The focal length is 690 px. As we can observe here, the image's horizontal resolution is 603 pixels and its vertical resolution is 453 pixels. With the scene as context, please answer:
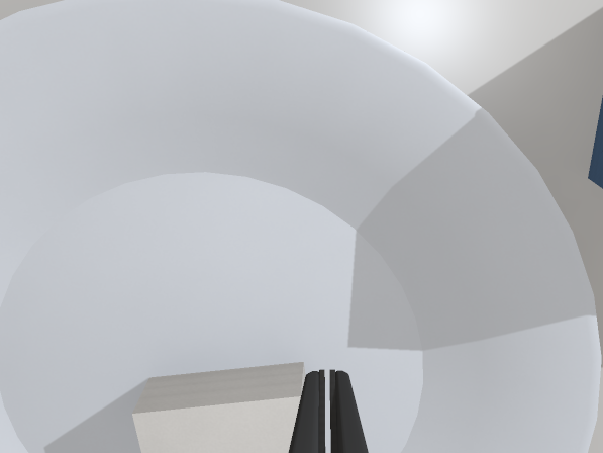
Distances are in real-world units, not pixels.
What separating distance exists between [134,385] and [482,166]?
0.132 meters

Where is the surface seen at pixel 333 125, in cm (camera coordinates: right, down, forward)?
(0.9, -2.8, 19.0)

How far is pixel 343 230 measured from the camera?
0.685 ft

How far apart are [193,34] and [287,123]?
0.034 meters

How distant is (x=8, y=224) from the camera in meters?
0.210

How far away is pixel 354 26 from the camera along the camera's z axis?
172 millimetres

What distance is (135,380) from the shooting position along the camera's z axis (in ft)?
0.749

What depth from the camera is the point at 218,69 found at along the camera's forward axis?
18.4 cm

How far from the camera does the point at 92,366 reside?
227 millimetres

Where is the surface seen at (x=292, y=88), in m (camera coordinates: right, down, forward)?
(-0.002, -0.037, 0.185)

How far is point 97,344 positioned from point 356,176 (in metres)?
0.100

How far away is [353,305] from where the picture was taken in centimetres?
21.7

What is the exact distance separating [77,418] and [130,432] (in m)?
0.018

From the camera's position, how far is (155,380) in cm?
22.5
